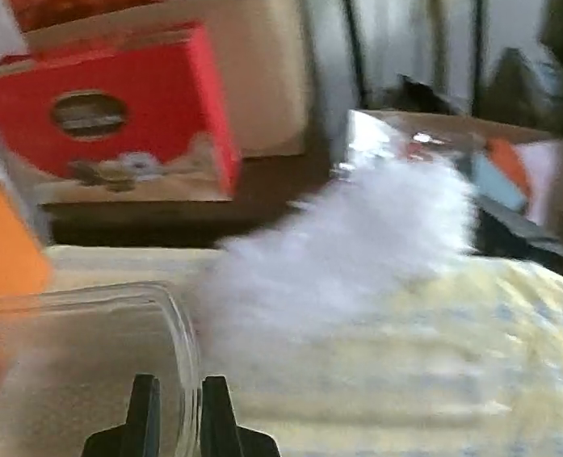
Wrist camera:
Does point (x=415, y=310) fall at a range of less than 20 in from the camera?
A. Yes
B. No
A
Quick one: depth of point (x=52, y=21)?
A. 34 in
B. 23 in
C. 11 in
D. 16 in
B
how far is it point (x=415, y=310) to point (x=266, y=344)
A. 1 in
B. 4 in
C. 2 in
D. 8 in
B
In terms of distance from the camera, by what margin does point (x=466, y=160) exceed point (x=242, y=364)?
A. 9 in
B. 14 in
C. 23 in
B
